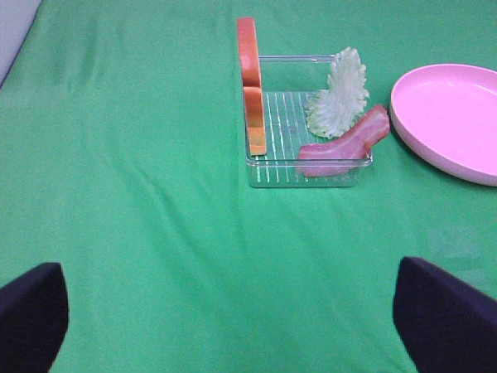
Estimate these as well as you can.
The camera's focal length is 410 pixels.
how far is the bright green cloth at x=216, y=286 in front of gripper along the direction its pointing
22.3 cm or so.

